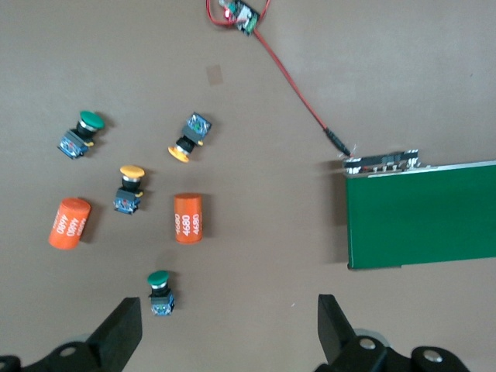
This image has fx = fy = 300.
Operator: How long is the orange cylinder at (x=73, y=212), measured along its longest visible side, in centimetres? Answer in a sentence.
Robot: End to end, the orange cylinder at (x=73, y=212) spans about 9.0 centimetres.
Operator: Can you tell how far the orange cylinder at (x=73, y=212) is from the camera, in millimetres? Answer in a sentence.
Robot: The distance from the camera to the orange cylinder at (x=73, y=212) is 504 millimetres.
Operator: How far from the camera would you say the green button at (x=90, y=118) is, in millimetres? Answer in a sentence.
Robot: The green button at (x=90, y=118) lies at roughly 484 millimetres from the camera.
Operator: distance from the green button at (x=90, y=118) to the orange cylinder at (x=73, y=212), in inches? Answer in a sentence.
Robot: The actual distance between the green button at (x=90, y=118) and the orange cylinder at (x=73, y=212) is close to 6.4 inches.
